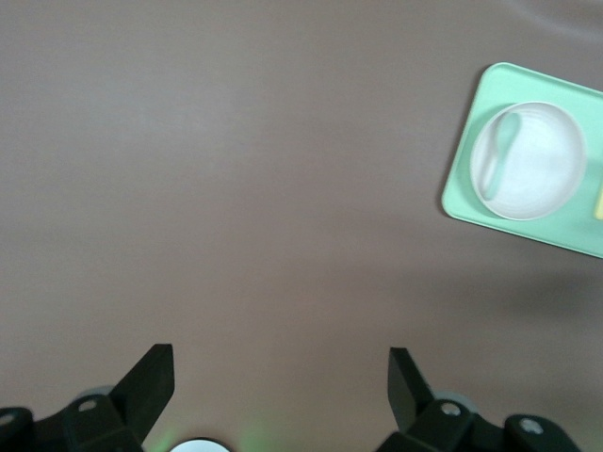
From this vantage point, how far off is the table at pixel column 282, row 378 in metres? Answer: 0.654 m
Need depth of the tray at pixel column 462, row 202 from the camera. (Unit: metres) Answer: 0.627 m
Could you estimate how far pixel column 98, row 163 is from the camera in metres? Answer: 0.589 m
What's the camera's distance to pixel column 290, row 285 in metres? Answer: 0.632 m
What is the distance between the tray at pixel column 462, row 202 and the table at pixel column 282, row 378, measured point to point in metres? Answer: 0.442 m
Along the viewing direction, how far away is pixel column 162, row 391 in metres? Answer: 0.140 m
